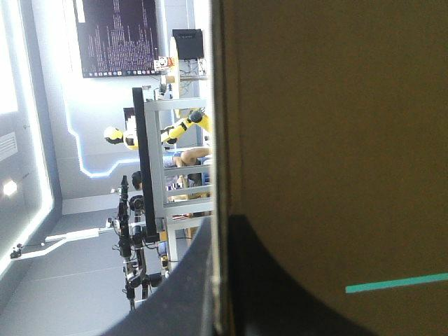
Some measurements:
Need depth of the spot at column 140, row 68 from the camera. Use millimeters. ~4685 mm.
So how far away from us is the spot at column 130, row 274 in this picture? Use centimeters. ~182.8 cm.
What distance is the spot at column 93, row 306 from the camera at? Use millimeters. ~3396 mm.
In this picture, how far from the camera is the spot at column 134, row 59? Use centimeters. ~464.7 cm.
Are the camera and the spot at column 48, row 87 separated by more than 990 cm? Nope.
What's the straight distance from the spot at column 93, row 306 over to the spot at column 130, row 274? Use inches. ~76.7 in.
